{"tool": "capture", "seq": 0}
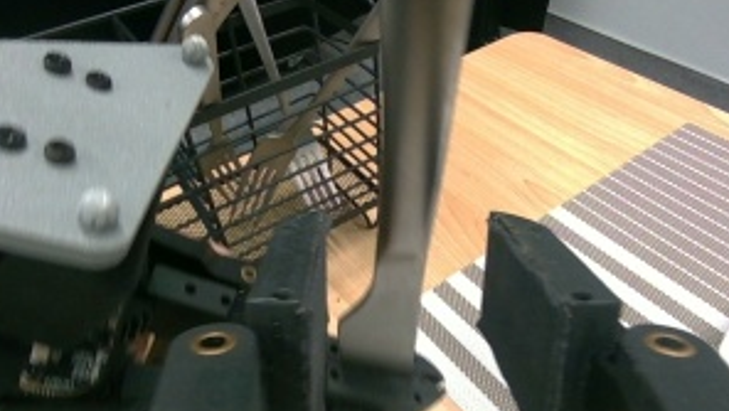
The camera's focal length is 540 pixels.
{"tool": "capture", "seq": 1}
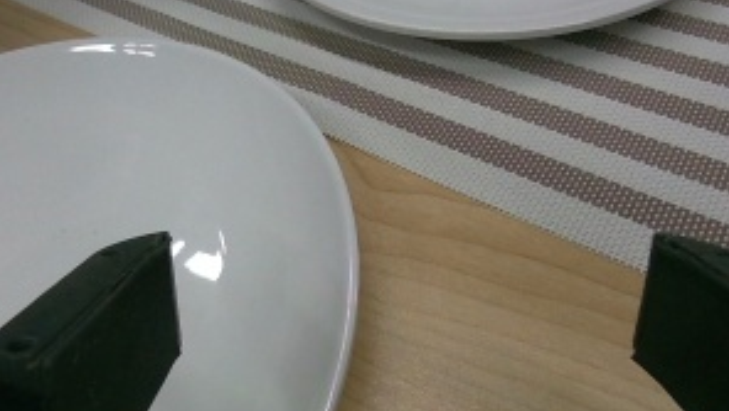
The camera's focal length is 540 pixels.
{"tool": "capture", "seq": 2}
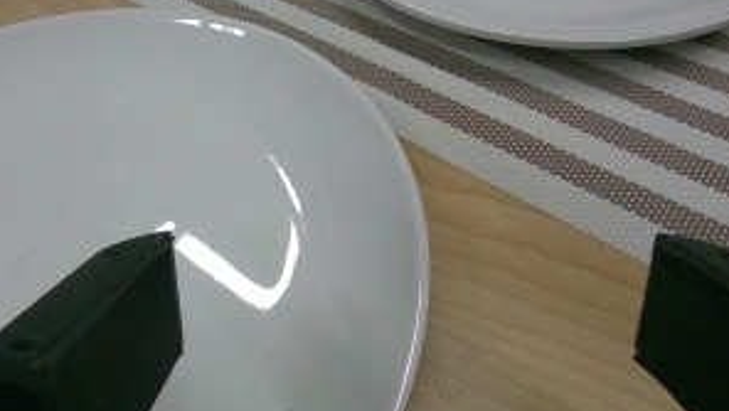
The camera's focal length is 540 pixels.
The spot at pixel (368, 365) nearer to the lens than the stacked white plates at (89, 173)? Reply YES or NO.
YES
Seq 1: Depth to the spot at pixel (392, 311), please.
14.3 cm
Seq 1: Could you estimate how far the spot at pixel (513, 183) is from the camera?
16.5 cm
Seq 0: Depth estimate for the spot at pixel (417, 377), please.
15.9 cm
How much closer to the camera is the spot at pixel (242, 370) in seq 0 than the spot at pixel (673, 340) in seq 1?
2.2 cm
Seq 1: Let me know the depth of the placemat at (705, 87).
18.0 cm
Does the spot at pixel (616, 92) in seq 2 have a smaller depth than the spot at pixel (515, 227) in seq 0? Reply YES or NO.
NO
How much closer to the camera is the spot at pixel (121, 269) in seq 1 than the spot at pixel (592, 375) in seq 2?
5.5 cm
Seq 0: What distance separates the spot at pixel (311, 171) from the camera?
35.0 cm
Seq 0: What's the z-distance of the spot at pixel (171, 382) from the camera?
6.1 cm
